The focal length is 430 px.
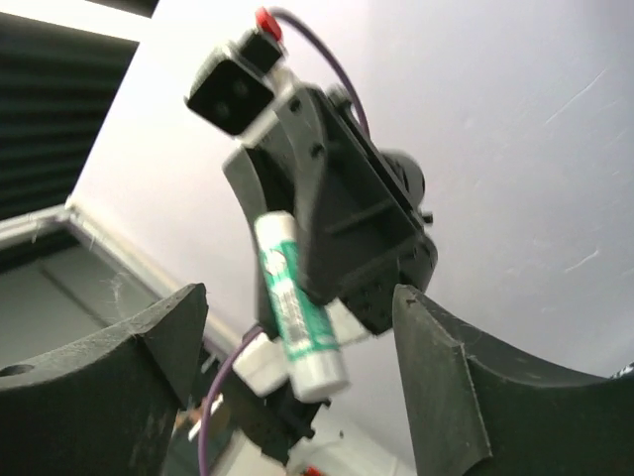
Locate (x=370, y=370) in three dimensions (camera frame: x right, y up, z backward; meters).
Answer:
(0.102, -0.251, -0.811)

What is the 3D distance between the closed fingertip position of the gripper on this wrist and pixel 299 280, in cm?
1.5

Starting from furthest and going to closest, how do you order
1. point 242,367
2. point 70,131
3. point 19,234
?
point 70,131 → point 19,234 → point 242,367

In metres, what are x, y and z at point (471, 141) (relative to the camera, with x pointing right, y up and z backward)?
(0.230, 0.144, -0.641)

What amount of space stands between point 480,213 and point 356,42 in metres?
0.324

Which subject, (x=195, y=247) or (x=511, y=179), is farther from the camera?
(x=195, y=247)

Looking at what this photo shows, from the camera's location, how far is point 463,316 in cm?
72.6

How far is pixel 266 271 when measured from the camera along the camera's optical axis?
173mm

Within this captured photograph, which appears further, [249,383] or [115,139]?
[115,139]

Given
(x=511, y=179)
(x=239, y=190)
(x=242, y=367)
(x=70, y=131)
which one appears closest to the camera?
(x=239, y=190)

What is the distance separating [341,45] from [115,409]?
2.178ft

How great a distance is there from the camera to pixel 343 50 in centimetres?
65.5

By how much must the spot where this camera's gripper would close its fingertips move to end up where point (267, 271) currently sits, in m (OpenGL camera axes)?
(-0.013, 0.006, -0.024)

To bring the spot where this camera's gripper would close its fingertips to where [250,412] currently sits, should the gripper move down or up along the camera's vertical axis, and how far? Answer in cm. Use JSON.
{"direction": "down", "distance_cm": 16.7}

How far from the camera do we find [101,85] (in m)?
2.479

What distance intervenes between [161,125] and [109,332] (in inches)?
29.97

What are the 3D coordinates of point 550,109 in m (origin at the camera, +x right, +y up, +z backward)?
(0.327, 0.180, -0.597)

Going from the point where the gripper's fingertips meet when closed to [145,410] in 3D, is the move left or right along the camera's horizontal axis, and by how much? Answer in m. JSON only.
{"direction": "left", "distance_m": 0.031}

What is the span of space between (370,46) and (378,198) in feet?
1.659

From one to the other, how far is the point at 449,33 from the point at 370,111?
15.3 cm

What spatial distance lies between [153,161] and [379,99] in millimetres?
440

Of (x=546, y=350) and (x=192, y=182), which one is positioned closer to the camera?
(x=546, y=350)

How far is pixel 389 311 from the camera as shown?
33.2 centimetres

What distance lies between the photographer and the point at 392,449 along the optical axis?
0.847m

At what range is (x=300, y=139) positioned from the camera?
216 millimetres

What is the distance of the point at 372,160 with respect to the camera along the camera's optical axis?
0.228 metres

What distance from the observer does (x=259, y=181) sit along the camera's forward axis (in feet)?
0.761
